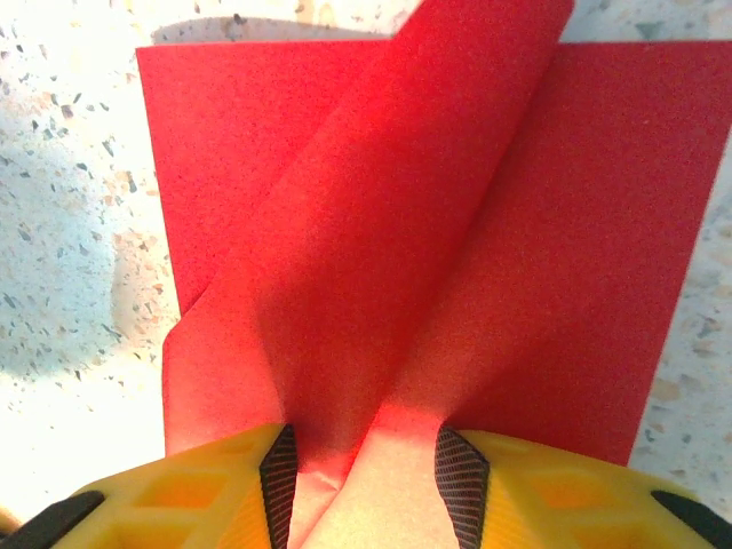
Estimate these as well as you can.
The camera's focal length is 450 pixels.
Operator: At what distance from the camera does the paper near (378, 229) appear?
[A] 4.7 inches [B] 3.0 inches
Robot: [B]
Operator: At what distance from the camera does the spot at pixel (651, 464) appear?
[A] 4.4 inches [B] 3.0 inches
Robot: [B]
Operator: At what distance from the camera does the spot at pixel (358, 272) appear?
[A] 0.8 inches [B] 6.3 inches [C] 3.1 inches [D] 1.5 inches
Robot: [C]
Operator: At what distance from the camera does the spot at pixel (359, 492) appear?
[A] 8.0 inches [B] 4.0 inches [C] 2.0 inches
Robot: [B]
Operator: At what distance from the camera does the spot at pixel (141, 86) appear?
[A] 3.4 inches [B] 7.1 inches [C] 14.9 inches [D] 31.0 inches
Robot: [A]
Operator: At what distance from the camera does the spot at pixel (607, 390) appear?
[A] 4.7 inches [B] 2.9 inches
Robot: [B]
